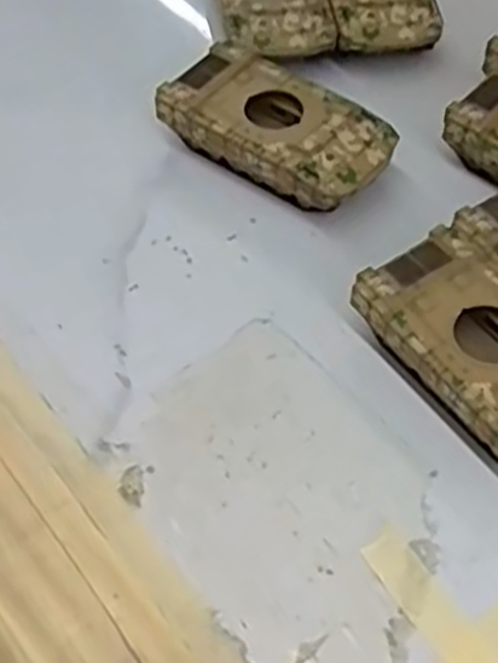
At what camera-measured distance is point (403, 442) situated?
0.975 ft

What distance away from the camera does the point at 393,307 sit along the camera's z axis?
30.1 cm

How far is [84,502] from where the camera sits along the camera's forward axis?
283 millimetres

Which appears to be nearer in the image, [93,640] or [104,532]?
[93,640]

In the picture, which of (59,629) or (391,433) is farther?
(391,433)

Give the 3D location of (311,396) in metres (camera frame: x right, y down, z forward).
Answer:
(0.023, 0.023, 0.311)

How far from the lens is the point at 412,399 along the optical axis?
30.7cm

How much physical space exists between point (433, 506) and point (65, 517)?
0.120 meters

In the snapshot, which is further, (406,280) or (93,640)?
(406,280)

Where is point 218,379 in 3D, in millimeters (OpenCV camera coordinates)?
(-11, 17, 315)

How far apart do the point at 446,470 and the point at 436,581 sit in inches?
1.56

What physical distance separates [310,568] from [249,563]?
19mm

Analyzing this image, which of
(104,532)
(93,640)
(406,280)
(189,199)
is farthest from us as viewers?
(189,199)

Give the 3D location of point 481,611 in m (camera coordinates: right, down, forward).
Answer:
(0.072, 0.087, 0.262)

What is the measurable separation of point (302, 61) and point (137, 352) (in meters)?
0.169

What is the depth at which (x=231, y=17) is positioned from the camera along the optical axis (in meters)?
0.404

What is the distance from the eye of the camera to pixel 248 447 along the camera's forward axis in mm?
296

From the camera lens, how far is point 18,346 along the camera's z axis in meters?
0.327

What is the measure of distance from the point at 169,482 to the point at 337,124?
16.4 centimetres

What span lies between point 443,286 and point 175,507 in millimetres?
121

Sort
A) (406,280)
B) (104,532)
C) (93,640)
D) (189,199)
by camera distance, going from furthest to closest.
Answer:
(189,199) > (406,280) > (104,532) > (93,640)

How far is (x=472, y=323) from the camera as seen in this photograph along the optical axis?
0.986ft

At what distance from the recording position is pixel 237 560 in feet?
0.897
